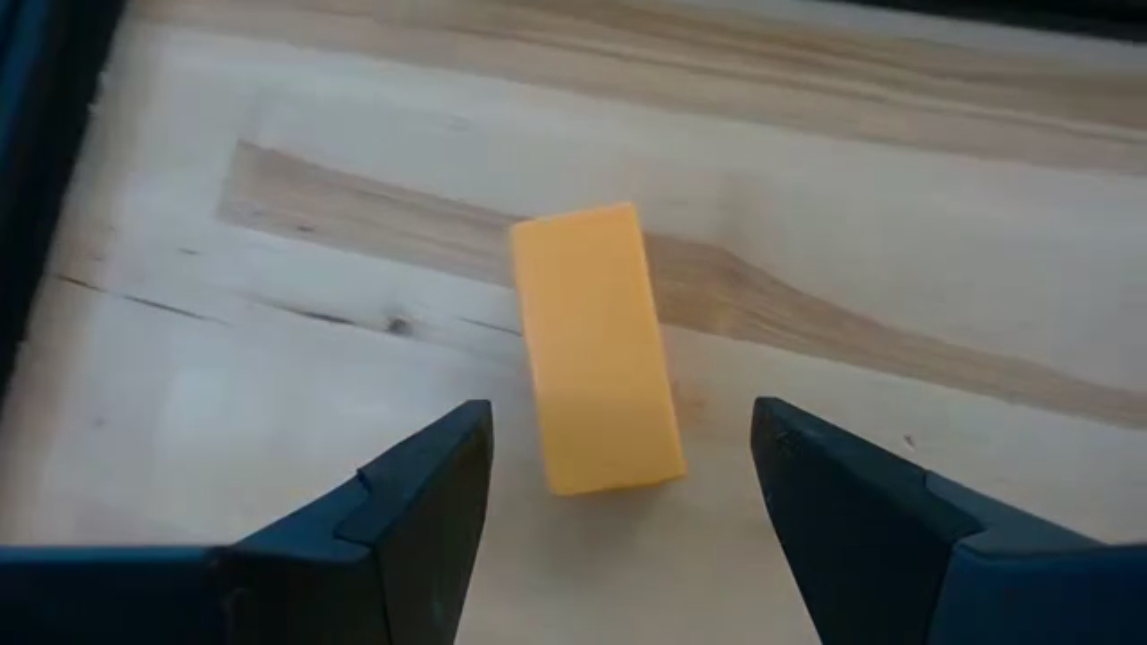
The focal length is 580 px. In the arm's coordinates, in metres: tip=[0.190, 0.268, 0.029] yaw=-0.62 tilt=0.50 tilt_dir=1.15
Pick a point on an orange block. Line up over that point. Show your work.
Orange block: at (595, 346)
Spot straight below the gripper: (632, 427)
Error right in the image ≈ -0.008 m
Error up in the image ≈ 0.018 m
Image right, in the arm's axes = (cos(yaw), sin(yaw)) = (cos(-0.62), sin(-0.62)) = (0.814, -0.581)
Image up, in the arm's axes = (-sin(yaw), cos(yaw)) = (0.581, 0.814)
Move = error right × image right + error up × image up = -0.008 × (0.814, -0.581) + 0.018 × (0.581, 0.814) = (0.004, 0.019) m
Target = tip + move = (0.190, 0.268) + (0.004, 0.019) = (0.194, 0.287) m
Length of the move = √(0.004² + 0.019²) = 0.019 m
Lined up before the move (within 0.02 m)? 0.019 < 0.02, so yes
